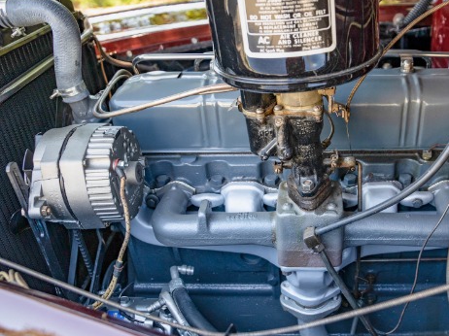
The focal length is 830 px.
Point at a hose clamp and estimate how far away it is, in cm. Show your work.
Location: (70, 92)
Endpoints: (50, 97), (86, 87)
Size in the image = √((86 − 50)² + (97 − 87)²) = 37 px
Physical size ≈ 5.9 cm
Depth = focal length × physical size / size in the image = 830 × 5.9 / 37 = 132.4 cm
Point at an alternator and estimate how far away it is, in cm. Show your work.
Location: (86, 176)
Endpoints: (29, 198), (141, 153)
Size in the image = √((141 − 29)² + (198 − 153)²) = 121 px
Physical size ≈ 17.6 cm
Depth = focal length × physical size / size in the image = 830 × 17.6 / 121 = 120.7 cm
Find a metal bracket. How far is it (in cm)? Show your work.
Location: (36, 225)
Endpoints: (9, 162), (70, 298)
Size in the image = √((70 − 9)² + (298 − 162)²) = 149 px
Physical size ≈ 23.0 cm
Depth = focal length × physical size / size in the image = 830 × 23.0 / 149 = 128.1 cm
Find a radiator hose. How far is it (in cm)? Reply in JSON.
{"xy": [200, 320], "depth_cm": 134.3}
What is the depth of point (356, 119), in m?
1.331
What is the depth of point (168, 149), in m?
1.390
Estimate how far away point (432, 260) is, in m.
1.391
